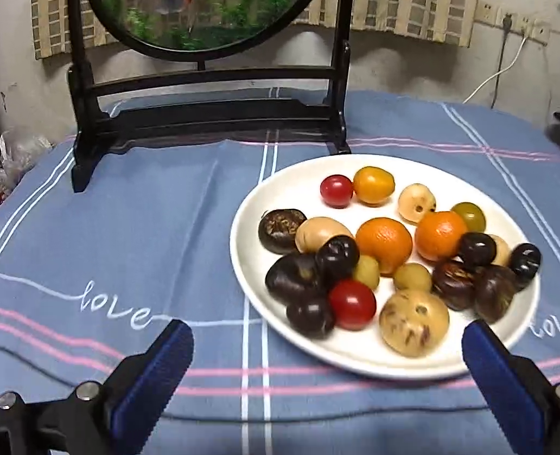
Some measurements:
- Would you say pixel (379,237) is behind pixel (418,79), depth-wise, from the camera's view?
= No
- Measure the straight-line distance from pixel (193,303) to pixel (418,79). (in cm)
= 104.7
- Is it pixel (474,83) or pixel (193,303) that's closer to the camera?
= pixel (193,303)
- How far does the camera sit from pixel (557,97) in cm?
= 90.4
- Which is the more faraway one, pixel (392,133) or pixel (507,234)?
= pixel (392,133)
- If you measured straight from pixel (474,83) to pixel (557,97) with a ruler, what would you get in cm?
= 41.7
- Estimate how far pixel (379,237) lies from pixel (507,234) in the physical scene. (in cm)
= 14.0
